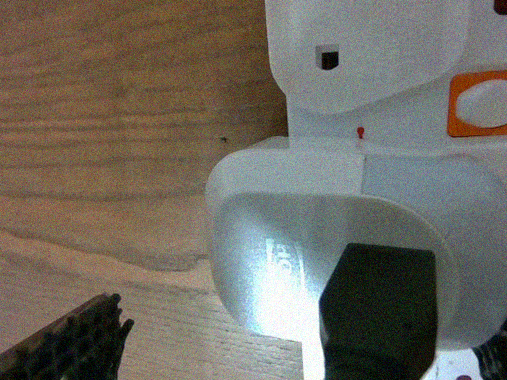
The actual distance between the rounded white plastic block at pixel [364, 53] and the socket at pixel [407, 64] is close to 10 mm.
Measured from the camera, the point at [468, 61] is 77 mm away.
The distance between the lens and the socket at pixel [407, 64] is 80 mm.
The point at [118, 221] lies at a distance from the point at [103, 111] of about 54 mm.
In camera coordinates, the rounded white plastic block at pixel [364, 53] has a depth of 83 mm.
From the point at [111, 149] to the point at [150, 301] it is 82 mm.
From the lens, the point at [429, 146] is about 86 mm away.
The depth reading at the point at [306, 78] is 90 mm.
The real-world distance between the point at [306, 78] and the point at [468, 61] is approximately 39 mm.
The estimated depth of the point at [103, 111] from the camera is 158 mm.
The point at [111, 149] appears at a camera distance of 163 mm.
